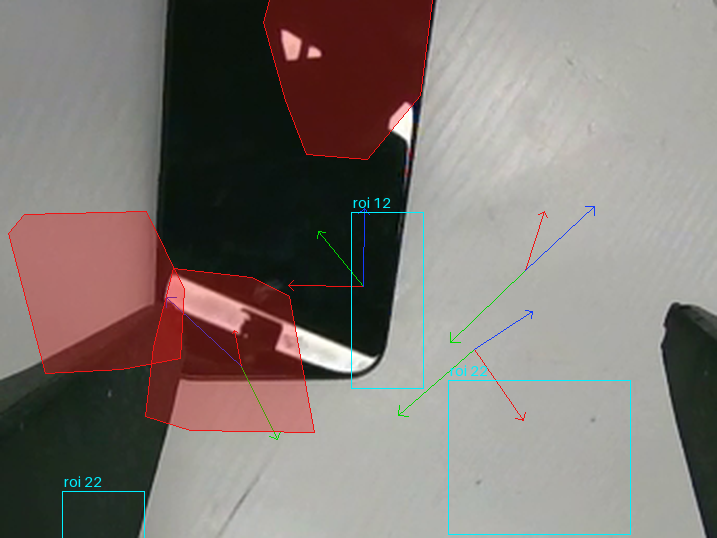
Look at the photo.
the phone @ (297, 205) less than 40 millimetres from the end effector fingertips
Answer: no
